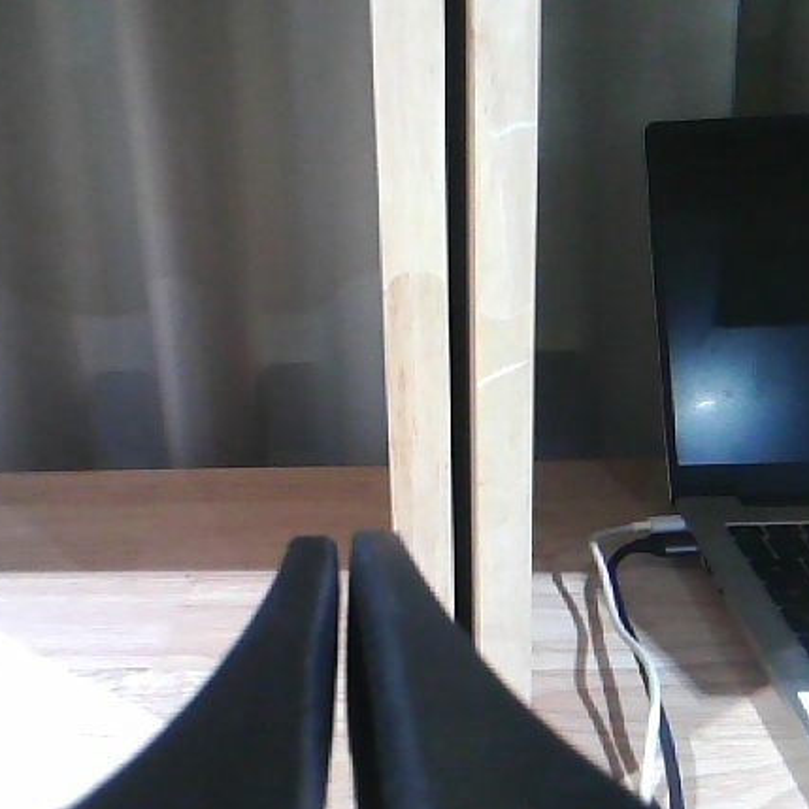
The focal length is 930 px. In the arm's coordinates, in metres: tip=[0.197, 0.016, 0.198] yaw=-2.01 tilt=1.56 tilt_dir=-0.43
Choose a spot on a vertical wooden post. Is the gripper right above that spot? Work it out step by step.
Vertical wooden post: at (417, 293)
Where the gripper would land: (341, 595)
Error right in the picture ≈ 0.022 m
Error up in the picture ≈ 0.137 m
Picture right, in the arm's axes = (cos(yaw), sin(yaw)) = (cos(-2.01), sin(-2.01)) = (-0.425, -0.905)
Picture up, in the arm's axes = (-sin(yaw), cos(yaw)) = (0.905, -0.425)
Move = error right · picture right + error up · picture up = 0.022 · (-0.425, -0.905) + 0.137 · (0.905, -0.425) = (0.115, -0.078) m
New position = tip + move = (0.197, 0.016) + (0.115, -0.078) = (0.312, -0.062) m
Distance to move = √(0.115² + (-0.078)²) = 0.139 m
Lined up (within 0.02 m)? 0.139 ≥ 0.02, so no
